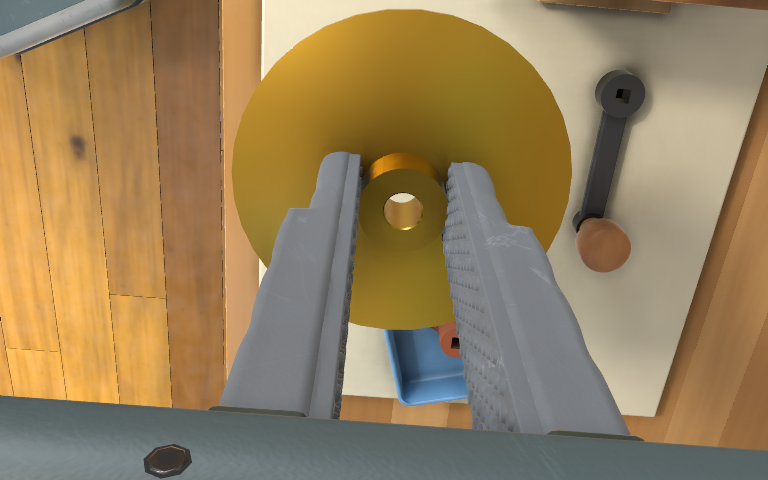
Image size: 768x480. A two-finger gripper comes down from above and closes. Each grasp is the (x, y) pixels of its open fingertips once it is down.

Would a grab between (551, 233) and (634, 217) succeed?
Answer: Yes

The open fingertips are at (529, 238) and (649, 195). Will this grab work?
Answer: Yes

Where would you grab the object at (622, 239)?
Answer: [[556, 253], [631, 208]]

